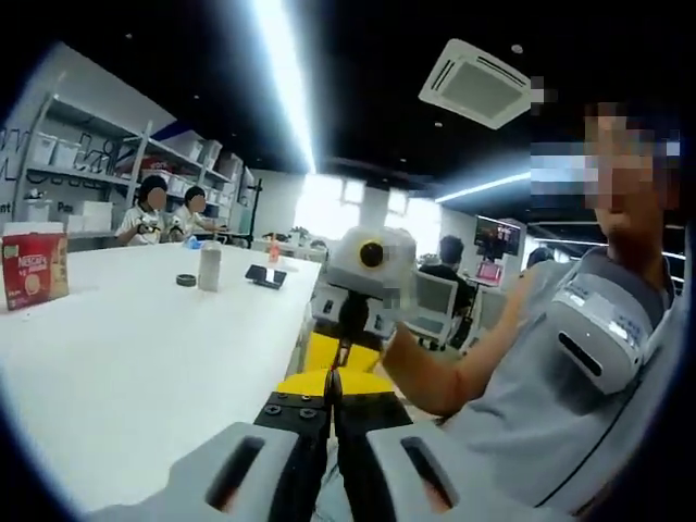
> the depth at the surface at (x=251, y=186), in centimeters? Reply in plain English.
Seen from the camera, the surface at (x=251, y=186) lies at a depth of 216.3 cm.
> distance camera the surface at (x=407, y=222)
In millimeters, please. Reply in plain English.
The z-distance from the camera to the surface at (x=407, y=222) is 5100 mm.
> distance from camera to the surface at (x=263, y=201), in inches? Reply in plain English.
The range from the camera to the surface at (x=263, y=201) is 199.5 in.
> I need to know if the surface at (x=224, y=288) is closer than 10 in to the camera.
No.
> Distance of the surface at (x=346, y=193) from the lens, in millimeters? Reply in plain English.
The surface at (x=346, y=193) has a depth from the camera of 5123 mm.
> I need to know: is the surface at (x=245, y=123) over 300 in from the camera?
No.
